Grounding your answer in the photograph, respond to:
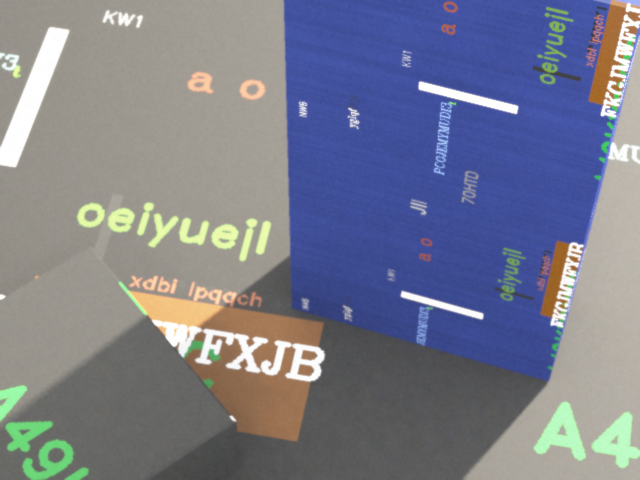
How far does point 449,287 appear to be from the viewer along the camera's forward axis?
0.47 m

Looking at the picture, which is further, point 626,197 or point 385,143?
point 626,197

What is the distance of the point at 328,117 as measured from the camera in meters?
0.42

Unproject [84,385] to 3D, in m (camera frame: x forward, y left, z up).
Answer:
(0.459, 0.072, -0.045)

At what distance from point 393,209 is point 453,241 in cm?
2.1

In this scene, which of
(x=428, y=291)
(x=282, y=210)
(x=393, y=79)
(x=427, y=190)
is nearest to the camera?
(x=393, y=79)

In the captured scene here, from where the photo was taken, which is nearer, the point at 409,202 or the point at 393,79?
the point at 393,79

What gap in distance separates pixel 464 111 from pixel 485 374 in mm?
124

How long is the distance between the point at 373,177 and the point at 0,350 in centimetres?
13.0

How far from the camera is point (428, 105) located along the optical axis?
402 mm

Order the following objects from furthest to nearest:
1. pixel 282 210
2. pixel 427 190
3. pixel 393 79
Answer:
pixel 282 210 > pixel 427 190 > pixel 393 79

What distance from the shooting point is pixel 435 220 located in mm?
441

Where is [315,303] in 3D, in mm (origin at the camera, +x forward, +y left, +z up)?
(500, 2, -21)

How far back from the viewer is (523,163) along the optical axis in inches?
16.05

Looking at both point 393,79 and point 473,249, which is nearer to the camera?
point 393,79

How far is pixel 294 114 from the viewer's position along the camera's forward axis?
0.42 m

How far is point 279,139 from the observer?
0.55 m

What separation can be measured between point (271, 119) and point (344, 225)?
0.358ft

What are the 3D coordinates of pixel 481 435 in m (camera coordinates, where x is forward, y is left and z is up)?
(0.480, -0.052, -0.063)

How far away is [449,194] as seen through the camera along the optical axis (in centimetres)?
42.9

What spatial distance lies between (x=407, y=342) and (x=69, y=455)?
121 mm

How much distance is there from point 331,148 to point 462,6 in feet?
0.25

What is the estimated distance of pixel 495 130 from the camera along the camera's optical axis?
15.78 inches
